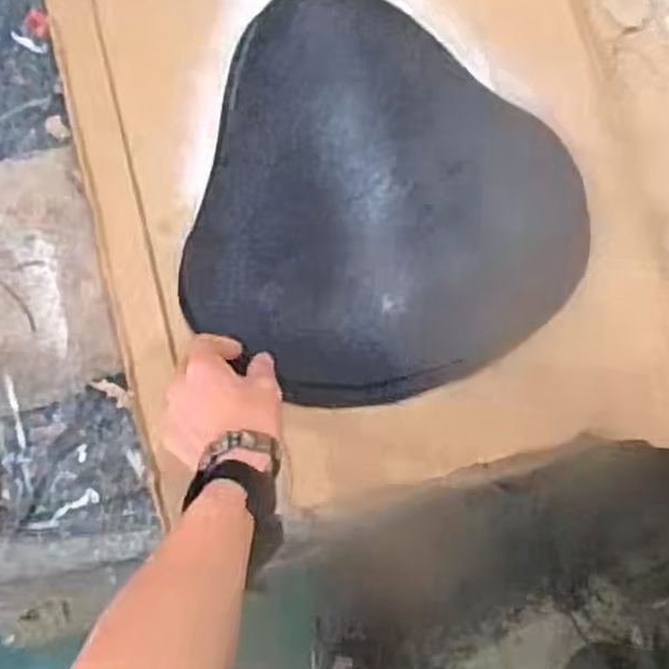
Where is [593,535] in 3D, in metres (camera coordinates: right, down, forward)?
(0.455, 0.354, 1.413)

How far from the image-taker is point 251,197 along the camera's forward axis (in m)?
0.742

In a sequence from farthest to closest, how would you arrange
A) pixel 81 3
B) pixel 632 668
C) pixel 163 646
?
pixel 632 668 > pixel 81 3 > pixel 163 646

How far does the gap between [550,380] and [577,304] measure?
70 millimetres

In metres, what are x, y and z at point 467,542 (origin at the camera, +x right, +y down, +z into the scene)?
(0.238, 0.374, 1.459)

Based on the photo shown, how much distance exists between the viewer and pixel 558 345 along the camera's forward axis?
2.309 feet

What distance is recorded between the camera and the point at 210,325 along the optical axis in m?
0.723

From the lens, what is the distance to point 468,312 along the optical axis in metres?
0.708

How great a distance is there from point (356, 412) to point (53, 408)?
0.266 metres

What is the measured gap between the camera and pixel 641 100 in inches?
28.76

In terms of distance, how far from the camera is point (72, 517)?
2.419ft

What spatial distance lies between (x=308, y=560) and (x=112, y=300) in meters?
0.777

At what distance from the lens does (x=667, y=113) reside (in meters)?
0.727

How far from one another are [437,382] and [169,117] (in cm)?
34.0

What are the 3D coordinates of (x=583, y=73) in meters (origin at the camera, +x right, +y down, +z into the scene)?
(0.228, -0.239, 0.747)

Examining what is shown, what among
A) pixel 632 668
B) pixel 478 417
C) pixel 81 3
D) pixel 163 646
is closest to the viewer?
pixel 163 646

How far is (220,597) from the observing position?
472 mm

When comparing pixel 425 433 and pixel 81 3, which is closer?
pixel 425 433

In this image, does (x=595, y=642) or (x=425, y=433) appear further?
(x=595, y=642)

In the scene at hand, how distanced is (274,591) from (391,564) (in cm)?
20.9

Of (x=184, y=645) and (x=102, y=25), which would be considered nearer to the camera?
(x=184, y=645)

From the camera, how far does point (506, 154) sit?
699 millimetres

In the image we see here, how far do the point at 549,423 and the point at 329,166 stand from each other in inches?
11.61
